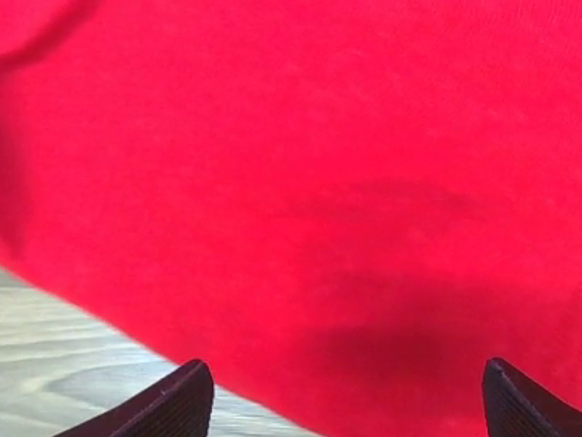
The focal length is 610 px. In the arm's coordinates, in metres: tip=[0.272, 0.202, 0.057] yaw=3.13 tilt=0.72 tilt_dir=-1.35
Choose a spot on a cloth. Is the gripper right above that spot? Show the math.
Cloth: pixel (344, 160)
Where the gripper would land: (374, 334)
Gap right in the image ~ -0.009 m
Gap up in the image ~ 0.053 m
Image right, in the arm's axes = (cos(yaw), sin(yaw)) = (cos(3.13), sin(3.13)) = (-1.000, 0.012)
Image up, in the arm's axes = (-sin(yaw), cos(yaw)) = (-0.012, -1.000)
Move = gap right * image right + gap up * image up = -0.009 * (-1.000, 0.012) + 0.053 * (-0.012, -1.000) = (0.008, -0.053) m
Goal = tip + move = (0.272, 0.202) + (0.008, -0.053) = (0.280, 0.149) m
Distance to move = sqrt(0.008**2 + (-0.053)**2) = 0.054 m
Lined up (within 0.02 m)? 0.054 >= 0.02, so no
